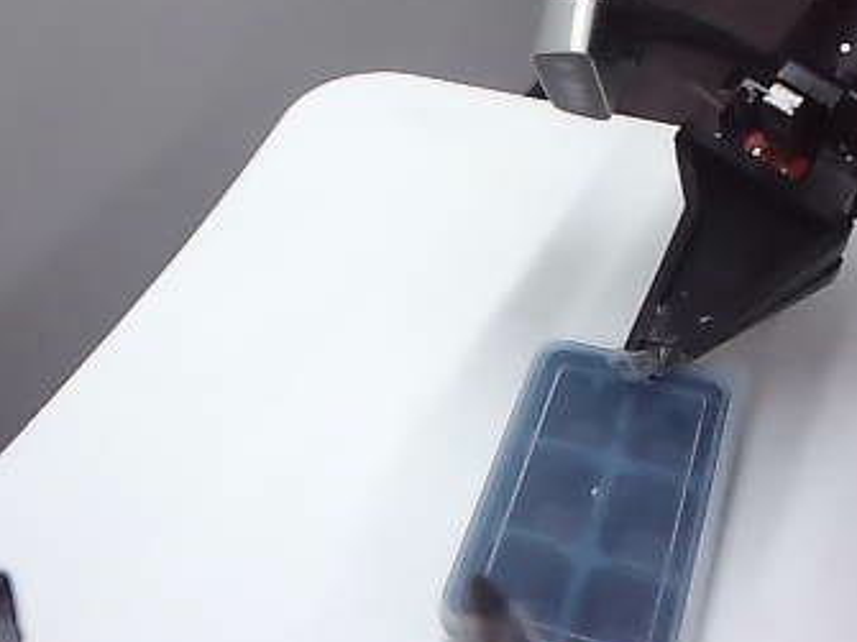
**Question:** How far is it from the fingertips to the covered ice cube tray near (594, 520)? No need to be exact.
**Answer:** The covered ice cube tray near (594, 520) sits 29 cm from the gripper's fingertips.

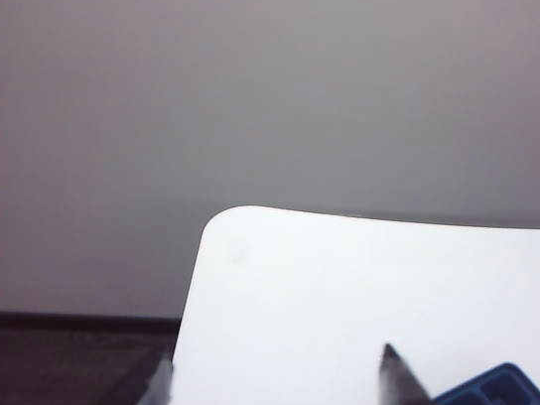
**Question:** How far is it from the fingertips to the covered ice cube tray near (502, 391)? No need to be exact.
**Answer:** The covered ice cube tray near (502, 391) sits 31 cm from the gripper's fingertips.

